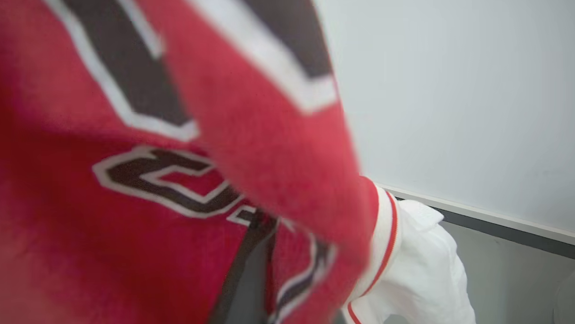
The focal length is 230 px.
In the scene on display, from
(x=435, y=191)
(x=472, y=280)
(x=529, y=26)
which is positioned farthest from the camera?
(x=435, y=191)

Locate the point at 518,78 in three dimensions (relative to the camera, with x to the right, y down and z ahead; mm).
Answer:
(431, -157, 430)

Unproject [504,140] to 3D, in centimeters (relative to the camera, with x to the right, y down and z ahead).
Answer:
(46.4, -4.8, 49.1)

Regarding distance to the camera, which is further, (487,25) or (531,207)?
(531,207)

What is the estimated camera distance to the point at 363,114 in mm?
649

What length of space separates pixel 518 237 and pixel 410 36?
0.544m

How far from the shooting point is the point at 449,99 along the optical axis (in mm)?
516

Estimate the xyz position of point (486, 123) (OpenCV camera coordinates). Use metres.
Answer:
(0.425, -0.084, 0.496)

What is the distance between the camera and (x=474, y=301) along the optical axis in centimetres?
44.9

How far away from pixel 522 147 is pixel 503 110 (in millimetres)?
92

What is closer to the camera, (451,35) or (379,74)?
(451,35)

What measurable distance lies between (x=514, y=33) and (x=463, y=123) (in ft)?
0.600

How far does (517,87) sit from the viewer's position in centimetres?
43.7

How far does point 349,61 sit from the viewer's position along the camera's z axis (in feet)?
1.959

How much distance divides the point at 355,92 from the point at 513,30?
31.8cm

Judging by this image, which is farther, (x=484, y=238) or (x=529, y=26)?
(x=484, y=238)

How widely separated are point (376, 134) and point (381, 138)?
18 mm

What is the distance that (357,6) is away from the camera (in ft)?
1.726

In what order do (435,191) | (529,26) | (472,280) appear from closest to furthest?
(529,26), (472,280), (435,191)

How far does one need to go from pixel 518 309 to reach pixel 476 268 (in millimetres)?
101

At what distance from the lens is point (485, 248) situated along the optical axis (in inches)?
21.18

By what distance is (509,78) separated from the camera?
0.438 m

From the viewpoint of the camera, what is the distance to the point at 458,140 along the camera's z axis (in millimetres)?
546
